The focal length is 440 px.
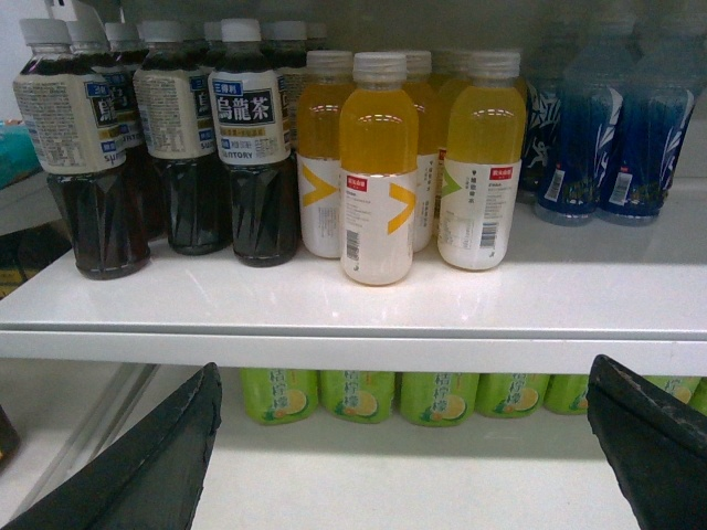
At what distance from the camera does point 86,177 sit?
35.8 centimetres

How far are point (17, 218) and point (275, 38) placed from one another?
34.2cm

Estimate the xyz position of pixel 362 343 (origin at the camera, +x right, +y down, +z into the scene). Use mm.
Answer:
(1, 53, 337)

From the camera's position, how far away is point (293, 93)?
1.245 ft

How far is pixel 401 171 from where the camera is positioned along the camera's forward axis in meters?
0.340

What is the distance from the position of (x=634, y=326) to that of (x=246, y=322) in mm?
304

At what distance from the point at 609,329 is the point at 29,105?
473 millimetres

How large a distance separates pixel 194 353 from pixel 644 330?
1.151ft

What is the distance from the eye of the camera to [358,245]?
370 millimetres

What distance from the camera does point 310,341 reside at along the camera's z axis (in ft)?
1.109

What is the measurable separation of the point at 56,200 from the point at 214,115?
0.502ft

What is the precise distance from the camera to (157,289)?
1.271 ft

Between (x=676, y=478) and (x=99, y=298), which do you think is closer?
(x=676, y=478)

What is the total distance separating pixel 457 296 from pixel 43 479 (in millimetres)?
524

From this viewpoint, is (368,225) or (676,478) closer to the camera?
(676,478)

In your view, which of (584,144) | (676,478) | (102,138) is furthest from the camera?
(584,144)

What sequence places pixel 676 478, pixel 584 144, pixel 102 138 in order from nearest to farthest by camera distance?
1. pixel 676 478
2. pixel 102 138
3. pixel 584 144

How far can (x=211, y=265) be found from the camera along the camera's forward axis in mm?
425

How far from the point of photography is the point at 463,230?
0.393 meters

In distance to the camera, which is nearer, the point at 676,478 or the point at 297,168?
the point at 676,478

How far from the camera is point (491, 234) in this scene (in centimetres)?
39.1

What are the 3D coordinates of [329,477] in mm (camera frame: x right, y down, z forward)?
(-37, 237, 514)

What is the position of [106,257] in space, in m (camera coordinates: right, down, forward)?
(-0.227, -0.016, 0.391)
